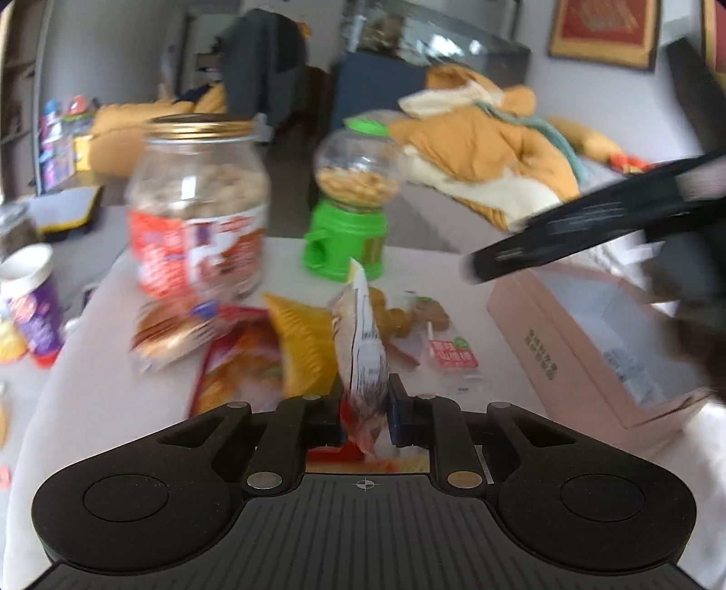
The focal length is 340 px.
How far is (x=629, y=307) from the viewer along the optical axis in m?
0.327

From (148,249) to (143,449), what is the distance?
0.696ft

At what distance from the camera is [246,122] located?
0.225m

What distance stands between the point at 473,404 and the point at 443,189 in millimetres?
898

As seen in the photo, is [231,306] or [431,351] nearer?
[231,306]

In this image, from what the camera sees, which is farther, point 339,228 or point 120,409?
point 339,228

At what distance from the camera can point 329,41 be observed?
11.029 feet

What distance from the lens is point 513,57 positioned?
1.403 m

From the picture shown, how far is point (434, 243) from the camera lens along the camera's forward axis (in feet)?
2.697

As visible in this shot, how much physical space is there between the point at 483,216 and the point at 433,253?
0.530 metres

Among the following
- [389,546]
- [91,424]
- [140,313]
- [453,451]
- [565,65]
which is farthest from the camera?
[565,65]

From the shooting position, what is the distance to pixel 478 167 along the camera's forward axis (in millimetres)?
902

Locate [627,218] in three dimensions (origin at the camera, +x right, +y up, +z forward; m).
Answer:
(0.127, 0.039, 0.124)

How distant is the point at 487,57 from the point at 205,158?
1.993 meters

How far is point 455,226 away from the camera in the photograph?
2.700ft

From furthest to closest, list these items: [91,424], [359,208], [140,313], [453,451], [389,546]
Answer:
[359,208] > [140,313] > [91,424] > [453,451] > [389,546]

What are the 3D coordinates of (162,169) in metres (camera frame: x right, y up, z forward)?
(-0.146, 0.095, 0.201)

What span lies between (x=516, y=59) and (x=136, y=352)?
2.090m

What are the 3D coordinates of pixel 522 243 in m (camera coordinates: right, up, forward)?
(0.086, 0.031, 0.168)

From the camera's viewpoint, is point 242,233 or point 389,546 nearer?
point 389,546

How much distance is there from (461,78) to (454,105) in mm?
285

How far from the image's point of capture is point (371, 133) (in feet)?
0.931

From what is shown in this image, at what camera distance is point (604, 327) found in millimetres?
356
